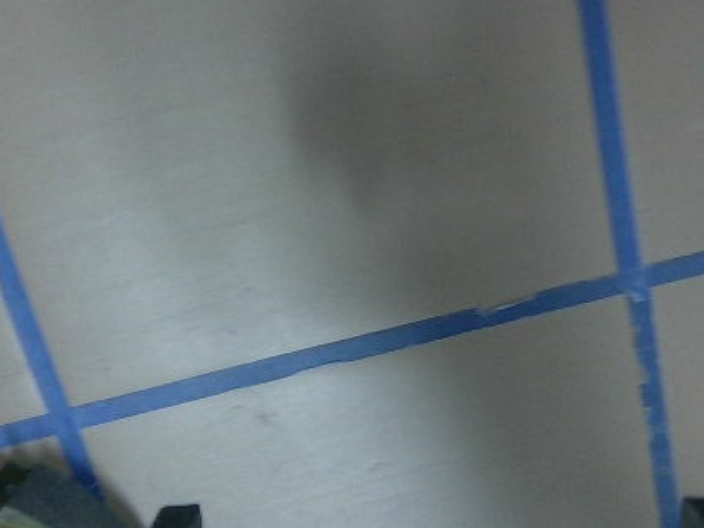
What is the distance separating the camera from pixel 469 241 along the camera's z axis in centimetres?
30.9

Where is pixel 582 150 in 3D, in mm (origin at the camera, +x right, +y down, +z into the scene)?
(89, -44, 298)

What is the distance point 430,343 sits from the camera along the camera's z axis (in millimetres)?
321

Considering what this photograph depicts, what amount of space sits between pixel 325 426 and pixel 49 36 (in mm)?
187

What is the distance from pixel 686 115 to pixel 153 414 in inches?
9.65

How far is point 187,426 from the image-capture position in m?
0.331

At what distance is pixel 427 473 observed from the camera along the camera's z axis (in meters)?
0.339

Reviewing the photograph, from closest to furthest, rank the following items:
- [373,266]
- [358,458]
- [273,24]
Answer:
[273,24] → [373,266] → [358,458]

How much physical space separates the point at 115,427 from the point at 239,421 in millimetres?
52

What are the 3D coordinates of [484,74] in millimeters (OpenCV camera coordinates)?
(50, -71, 290)

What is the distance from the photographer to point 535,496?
0.343m

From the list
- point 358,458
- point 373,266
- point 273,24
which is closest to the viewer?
point 273,24

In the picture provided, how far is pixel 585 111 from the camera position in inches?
11.58

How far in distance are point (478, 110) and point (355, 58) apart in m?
0.050

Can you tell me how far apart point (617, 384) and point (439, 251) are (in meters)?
0.097

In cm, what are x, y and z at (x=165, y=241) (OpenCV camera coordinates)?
(-7.3, -0.9, 30.8)

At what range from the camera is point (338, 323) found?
0.318 m

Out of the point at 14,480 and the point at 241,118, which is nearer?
the point at 241,118

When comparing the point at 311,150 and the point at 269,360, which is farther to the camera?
the point at 269,360

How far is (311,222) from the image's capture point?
0.306 meters

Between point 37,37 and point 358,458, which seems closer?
point 37,37

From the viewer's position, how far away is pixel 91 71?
0.289 metres
